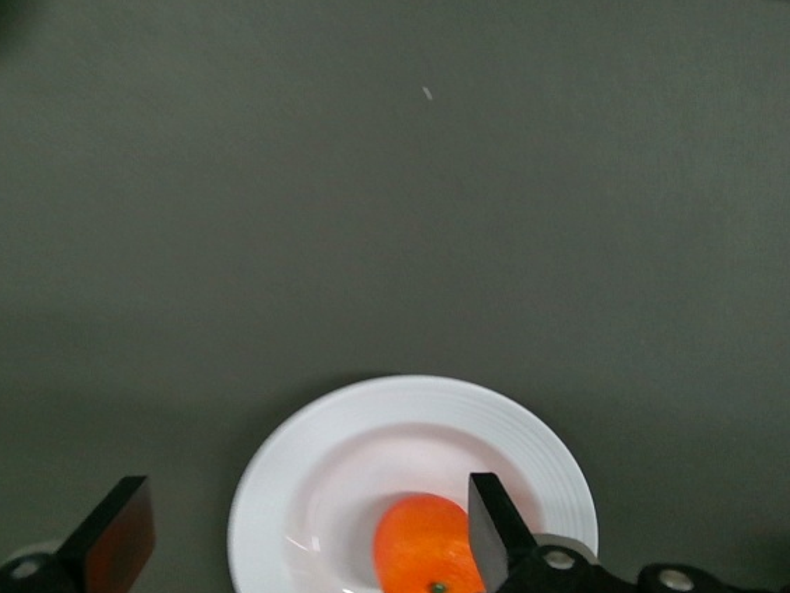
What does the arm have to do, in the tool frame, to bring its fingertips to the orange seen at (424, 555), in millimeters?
Move 53 millimeters to the right, 88 millimeters down and 127 millimeters forward.
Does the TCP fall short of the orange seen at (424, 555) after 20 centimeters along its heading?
no
